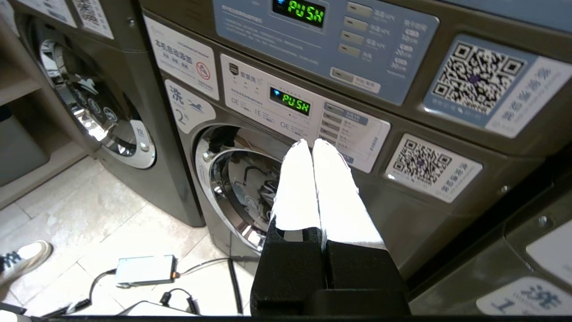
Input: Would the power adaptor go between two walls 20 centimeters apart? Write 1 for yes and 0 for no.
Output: 1
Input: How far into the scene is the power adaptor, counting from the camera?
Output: About 112.7 centimeters from the camera.
